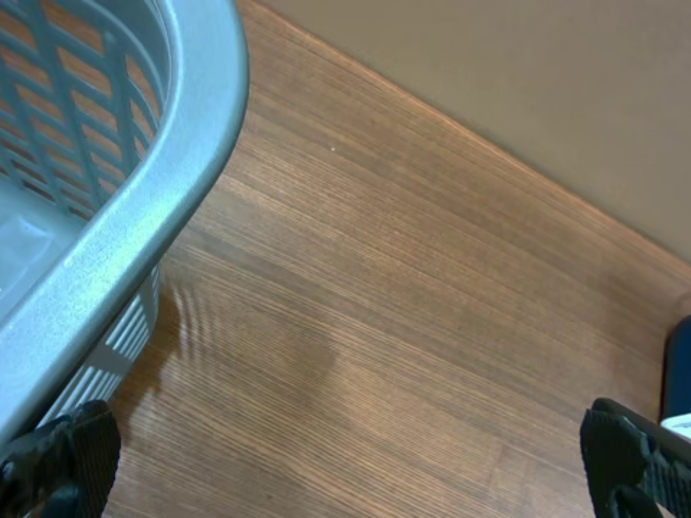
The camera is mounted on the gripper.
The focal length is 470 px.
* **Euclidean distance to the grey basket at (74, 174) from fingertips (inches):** 10.5
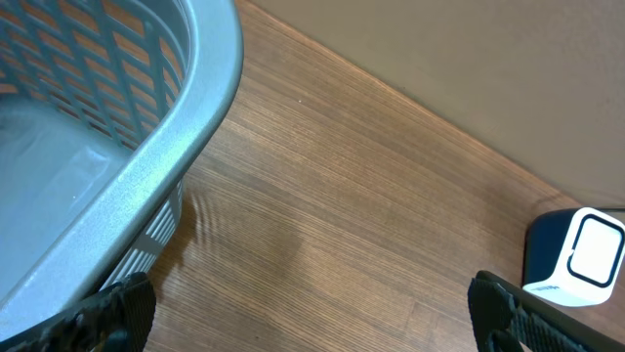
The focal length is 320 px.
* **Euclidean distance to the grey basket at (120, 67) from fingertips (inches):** 7.9
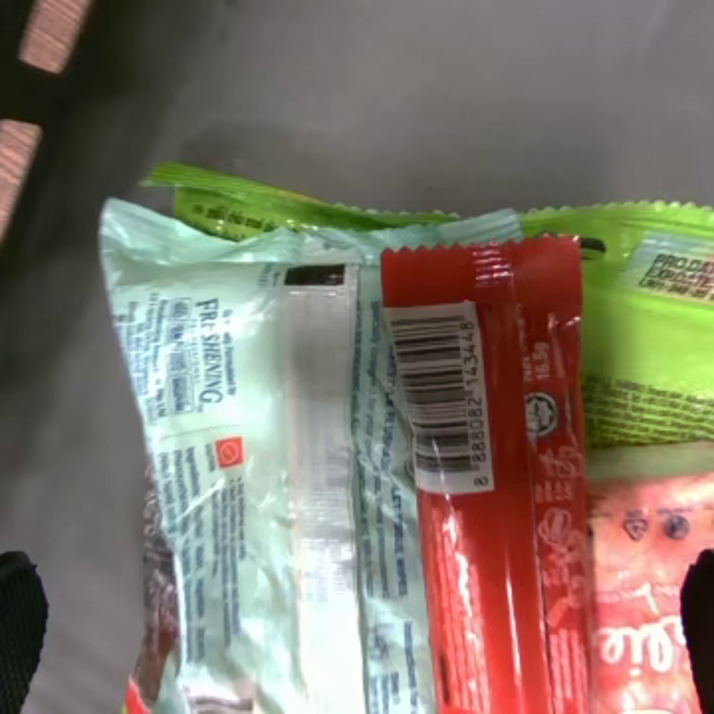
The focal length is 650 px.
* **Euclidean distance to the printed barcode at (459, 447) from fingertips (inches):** 1.2
